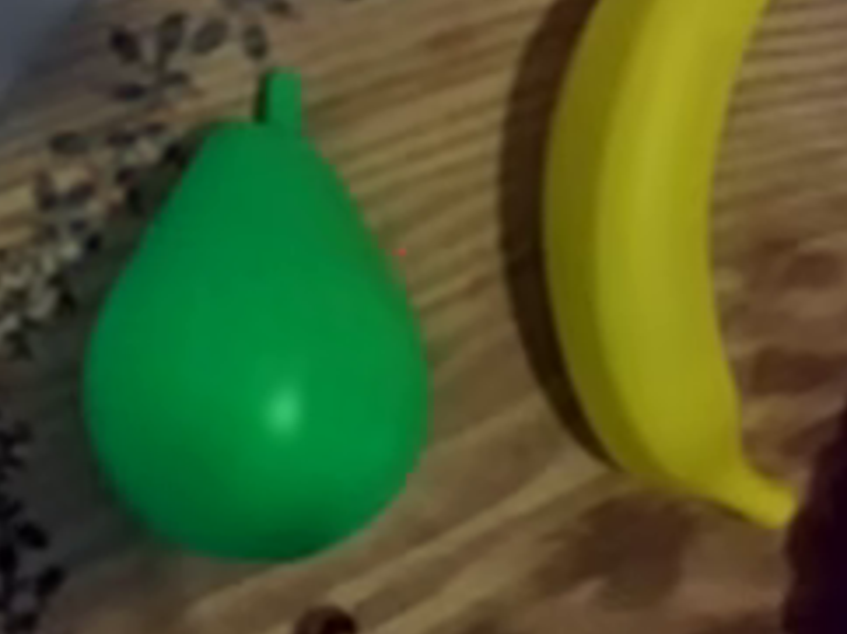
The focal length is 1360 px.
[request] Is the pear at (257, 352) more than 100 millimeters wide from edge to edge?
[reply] no
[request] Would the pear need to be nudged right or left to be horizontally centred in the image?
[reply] right
